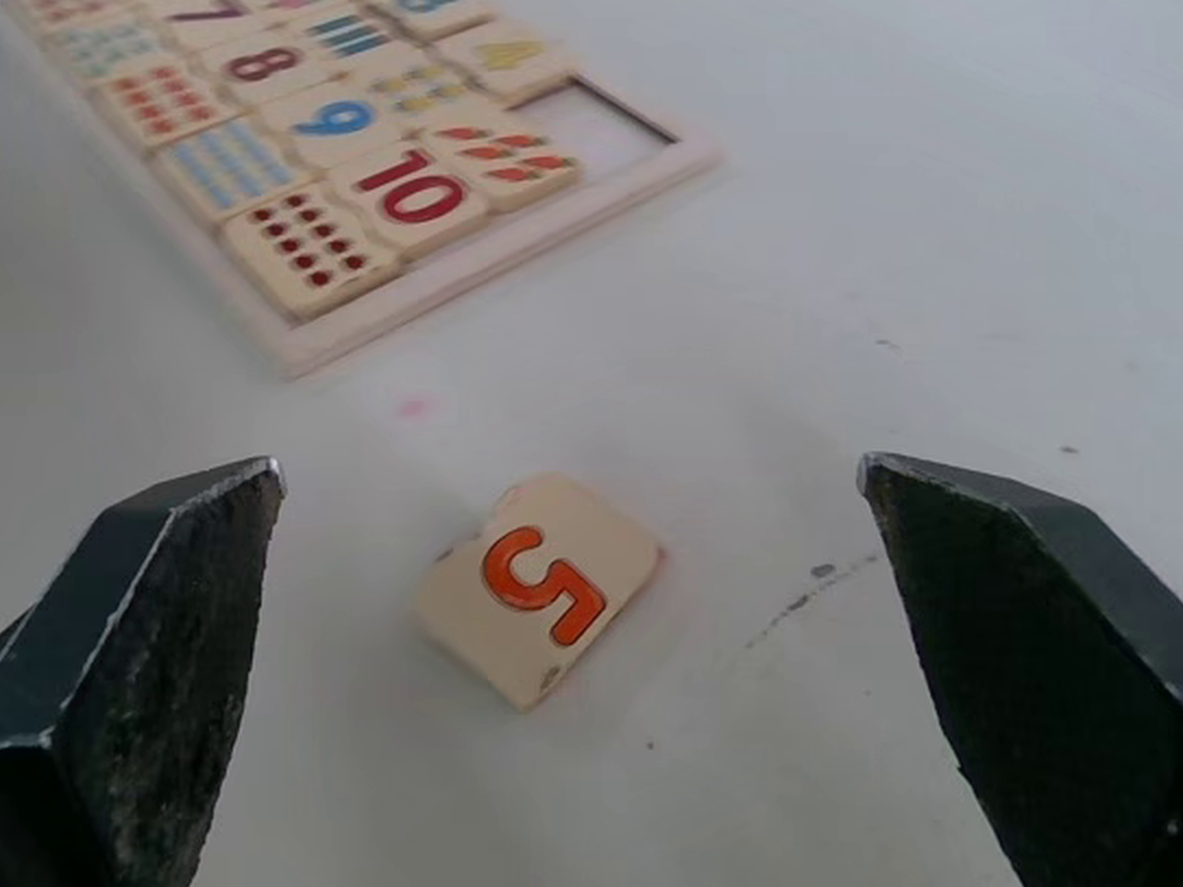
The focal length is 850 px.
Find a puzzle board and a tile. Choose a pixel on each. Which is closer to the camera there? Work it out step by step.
Puzzle board: pixel (354, 140), depth ≈ 21.3 cm
Tile: pixel (523, 598), depth ≈ 13.9 cm
Comparison: 13.9 < 21.3
Answer: tile
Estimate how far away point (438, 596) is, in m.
0.14
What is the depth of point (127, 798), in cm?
6.3
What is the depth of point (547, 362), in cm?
17.3
